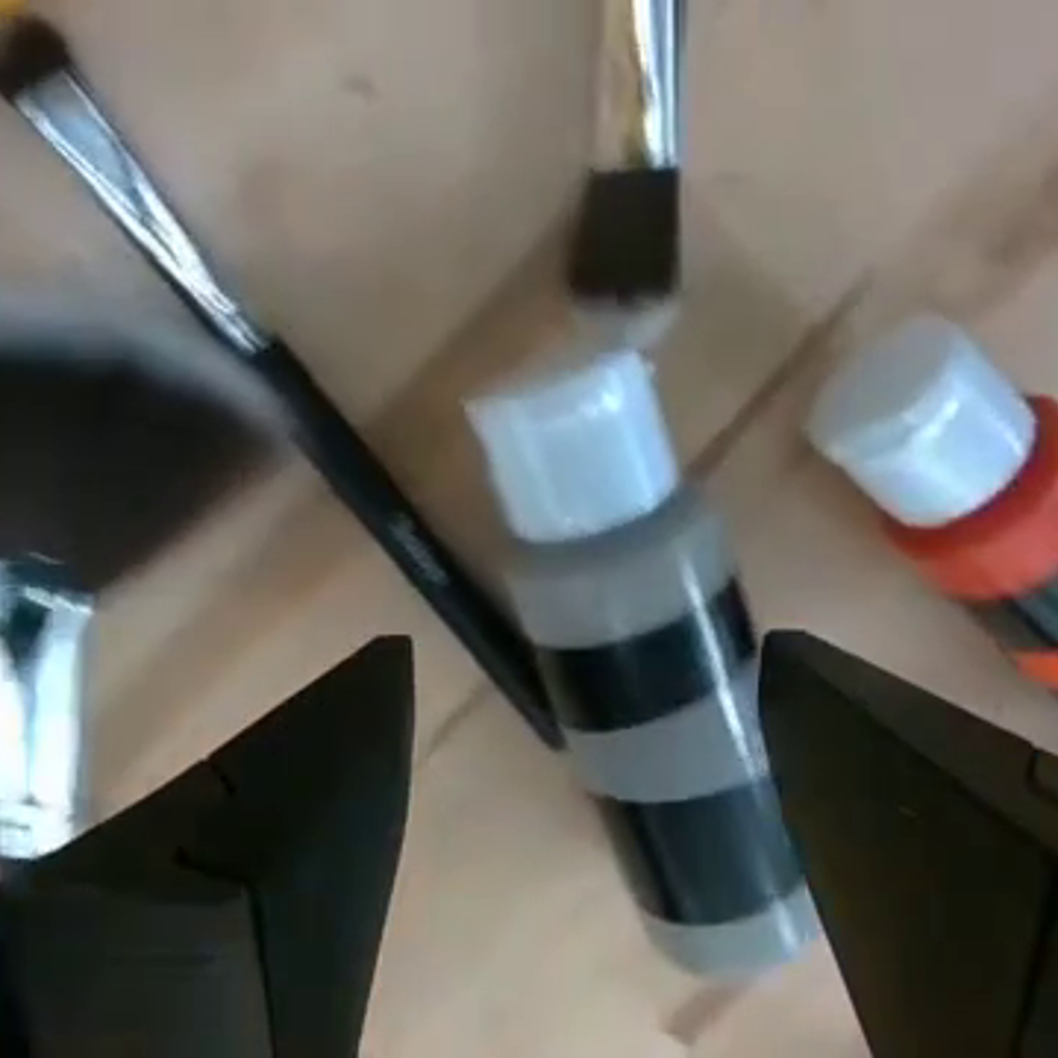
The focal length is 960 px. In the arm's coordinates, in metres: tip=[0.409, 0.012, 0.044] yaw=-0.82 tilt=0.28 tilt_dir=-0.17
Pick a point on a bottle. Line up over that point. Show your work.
Bottle: pixel (624, 586)
Going straight down, the gripper lands at: (559, 624)
Error right in the picture ≈ 0.008 m
Error up in the picture ≈ 0.006 m
Picture right, in the arm's axes = (cos(yaw), sin(yaw)) = (cos(-0.82), sin(-0.82)) = (0.682, -0.731)
Picture up, in the arm's axes = (-sin(yaw), cos(yaw)) = (0.731, 0.682)
Move = error right × picture right + error up × picture up = 0.008 × (0.682, -0.731) + 0.006 × (0.731, 0.682) = (0.010, -0.002) m
New position = tip + move = (0.409, 0.012) + (0.010, -0.002) = (0.419, 0.010) m
Length of the move = √(0.010² + (-0.002)²) = 0.010 m
Already lined up (within 0.02 m)? 0.010 < 0.02, so yes
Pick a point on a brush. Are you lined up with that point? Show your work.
Brush: pixel (30, 69)
Going straight down, the gripper lands at: (559, 624)
Error right in the picture ≈ -0.066 m
Error up in the picture ≈ 0.074 m
Picture right, in the arm's axes = (cos(yaw), sin(yaw)) = (cos(-0.82), sin(-0.82)) = (0.682, -0.731)
Picture up, in the arm's axes = (-sin(yaw), cos(yaw)) = (0.731, 0.682)
Move = error right × picture right + error up × picture up = -0.066 × (0.682, -0.731) + 0.074 × (0.731, 0.682) = (0.009, 0.099) m
New position = tip + move = (0.409, 0.012) + (0.009, 0.099) = (0.418, 0.111) m
Length of the move = √(0.009² + 0.099²) = 0.099 m
Lined up (within 0.02 m)? 0.099 ≥ 0.02, so no
